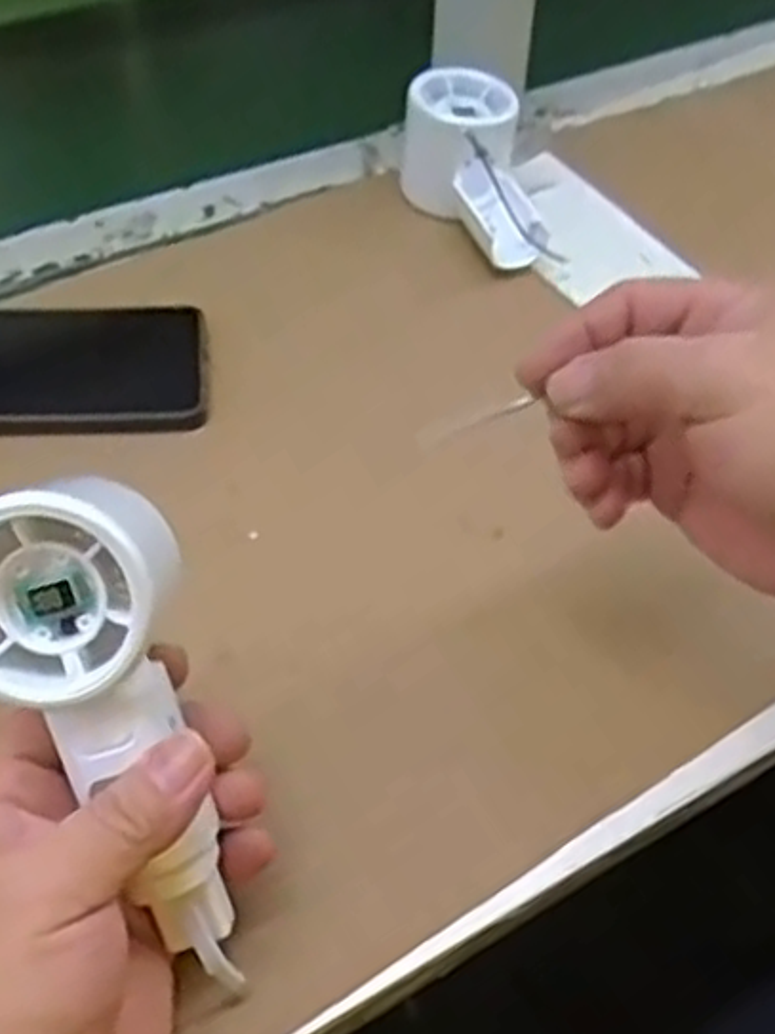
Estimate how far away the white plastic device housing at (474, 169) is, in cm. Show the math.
Endpoints: (437, 68), (500, 271)
True size ≈ 11.2 cm
Apparent size = √((500 - 437)² + (271 - 68)²) = 213 px
Focal length ≈ 1160 px
Distance = focal length × true size / apparent size = 1160 × 11.2 / 213 = 61.0 cm
